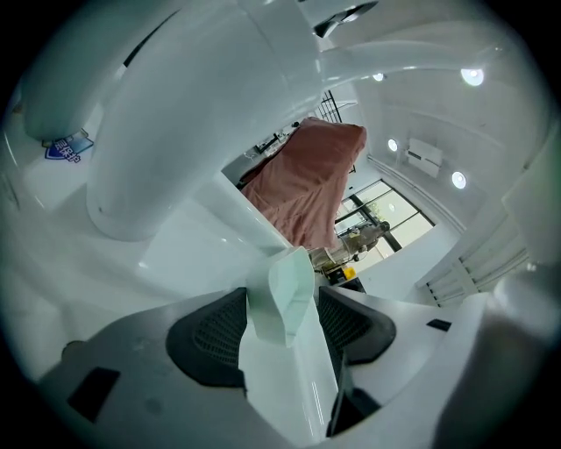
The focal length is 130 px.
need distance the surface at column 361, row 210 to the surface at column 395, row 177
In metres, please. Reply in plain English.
Just about 2.20m.
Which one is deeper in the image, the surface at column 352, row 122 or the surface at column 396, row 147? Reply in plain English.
The surface at column 352, row 122.
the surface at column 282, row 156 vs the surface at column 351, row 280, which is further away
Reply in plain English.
It's the surface at column 351, row 280.
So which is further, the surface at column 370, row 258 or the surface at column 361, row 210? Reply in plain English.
The farther one is the surface at column 361, row 210.
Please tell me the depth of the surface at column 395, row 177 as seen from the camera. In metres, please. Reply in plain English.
Looks like 4.51m.
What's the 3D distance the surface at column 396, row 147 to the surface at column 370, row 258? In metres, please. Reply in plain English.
Around 4.36m, point to point.
